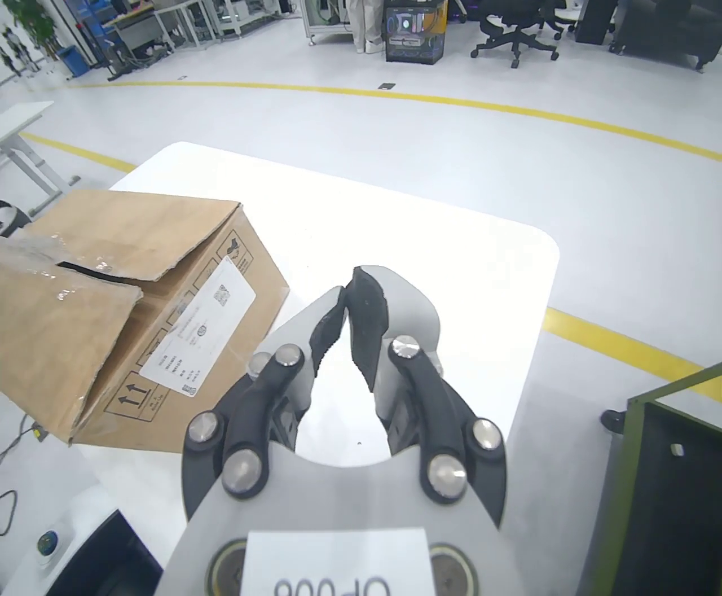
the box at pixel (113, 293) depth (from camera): 9.1 inches.
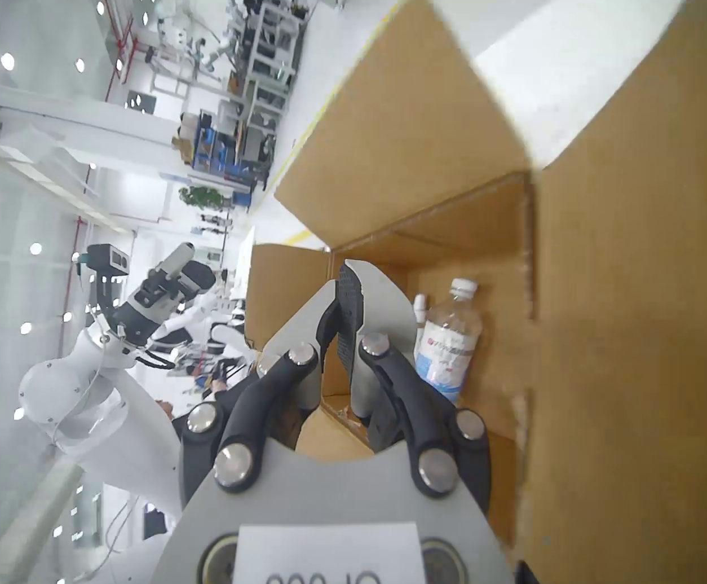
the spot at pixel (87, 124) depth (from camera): 161.8 inches.
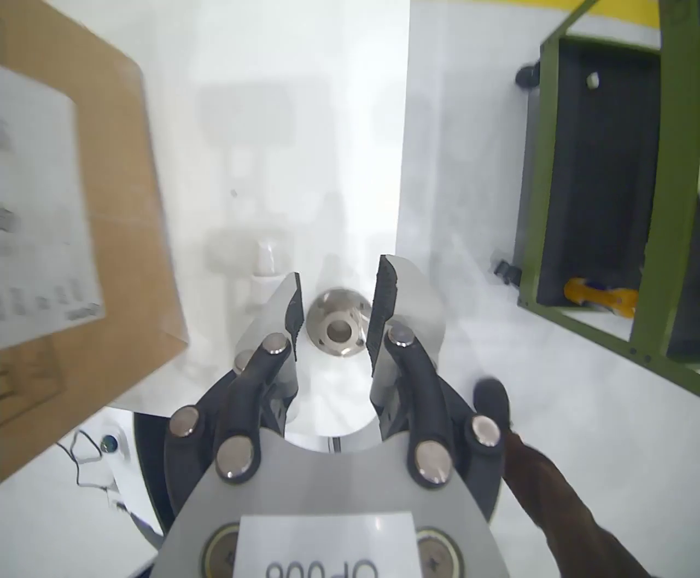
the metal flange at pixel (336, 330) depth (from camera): 7.8 inches.
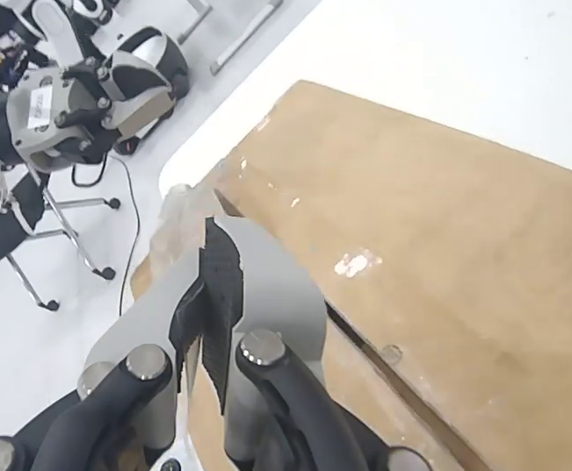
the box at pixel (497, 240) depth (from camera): 8.0 inches.
